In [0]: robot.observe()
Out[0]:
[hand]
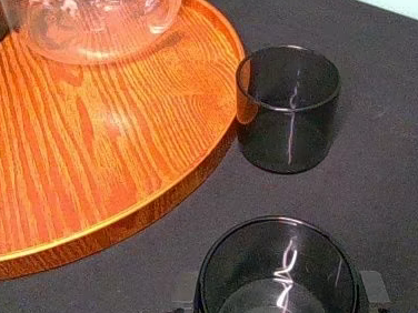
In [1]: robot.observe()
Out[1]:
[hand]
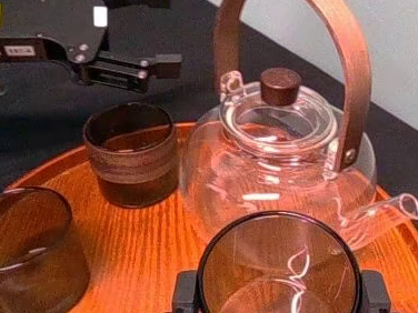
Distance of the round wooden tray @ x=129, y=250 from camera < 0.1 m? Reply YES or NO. NO
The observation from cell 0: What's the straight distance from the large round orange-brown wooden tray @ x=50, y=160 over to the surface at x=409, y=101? 0.267 m
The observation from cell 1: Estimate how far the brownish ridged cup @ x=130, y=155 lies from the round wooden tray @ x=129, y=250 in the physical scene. 0.070 m
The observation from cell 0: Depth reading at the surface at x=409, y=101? 0.327 m
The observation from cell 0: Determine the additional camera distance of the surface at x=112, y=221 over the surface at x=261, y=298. 0.035 m
